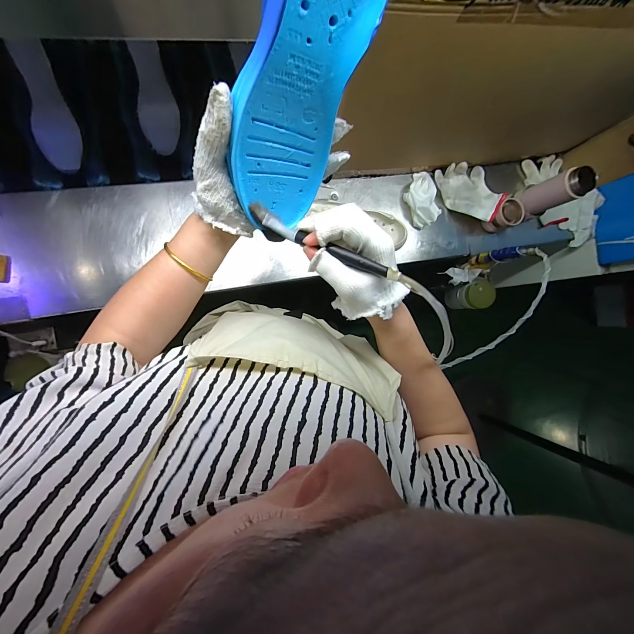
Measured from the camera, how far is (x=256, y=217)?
306 mm

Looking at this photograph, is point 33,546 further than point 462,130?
No

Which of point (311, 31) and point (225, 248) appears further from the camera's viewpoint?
point (225, 248)

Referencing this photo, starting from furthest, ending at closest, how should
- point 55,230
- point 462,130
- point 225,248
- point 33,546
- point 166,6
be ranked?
1. point 462,130
2. point 55,230
3. point 166,6
4. point 225,248
5. point 33,546

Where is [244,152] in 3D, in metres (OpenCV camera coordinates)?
(-0.065, -0.146, 0.266)

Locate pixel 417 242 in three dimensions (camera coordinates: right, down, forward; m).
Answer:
(0.251, -0.186, 0.748)

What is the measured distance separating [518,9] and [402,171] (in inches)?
15.39

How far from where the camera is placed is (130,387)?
219 millimetres

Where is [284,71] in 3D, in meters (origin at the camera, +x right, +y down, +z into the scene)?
(-0.025, -0.189, 0.229)

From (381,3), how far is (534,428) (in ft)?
8.561

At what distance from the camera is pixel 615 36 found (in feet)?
1.416

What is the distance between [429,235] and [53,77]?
2.769 ft

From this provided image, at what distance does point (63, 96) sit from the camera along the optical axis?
1.930ft

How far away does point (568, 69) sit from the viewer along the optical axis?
0.496 m

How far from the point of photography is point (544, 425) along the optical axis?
2.020 meters

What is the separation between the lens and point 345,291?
0.287 m

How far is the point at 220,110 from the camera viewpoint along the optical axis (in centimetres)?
22.9

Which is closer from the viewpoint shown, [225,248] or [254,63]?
[254,63]

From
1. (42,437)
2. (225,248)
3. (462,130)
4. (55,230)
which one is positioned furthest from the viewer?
(462,130)

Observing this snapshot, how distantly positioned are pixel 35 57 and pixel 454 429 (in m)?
0.935

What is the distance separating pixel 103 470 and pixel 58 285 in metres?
0.601

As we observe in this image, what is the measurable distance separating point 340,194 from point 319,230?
1.560 ft

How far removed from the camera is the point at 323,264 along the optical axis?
0.287m
